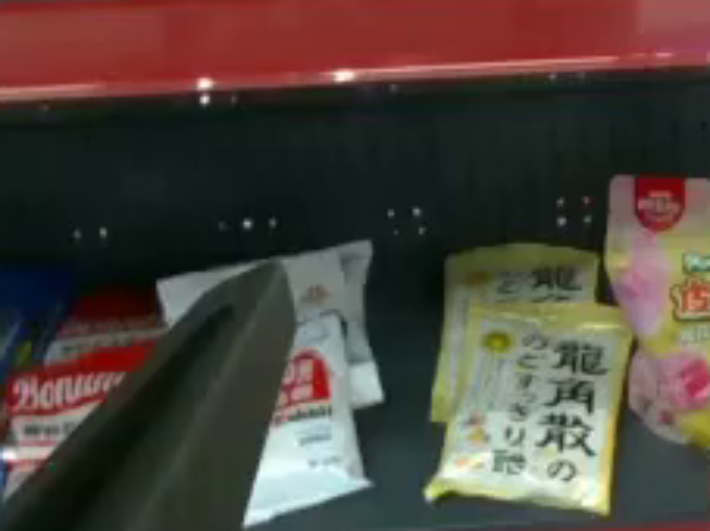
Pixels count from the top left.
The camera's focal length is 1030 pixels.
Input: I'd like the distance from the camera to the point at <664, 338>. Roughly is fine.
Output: Around 68 centimetres
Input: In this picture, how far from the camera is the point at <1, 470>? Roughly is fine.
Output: Around 83 centimetres
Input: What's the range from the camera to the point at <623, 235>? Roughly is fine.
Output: Around 67 centimetres
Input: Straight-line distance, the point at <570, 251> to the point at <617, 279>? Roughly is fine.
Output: Around 20 centimetres
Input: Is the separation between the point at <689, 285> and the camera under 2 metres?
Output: Yes
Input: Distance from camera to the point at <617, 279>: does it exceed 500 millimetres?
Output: Yes
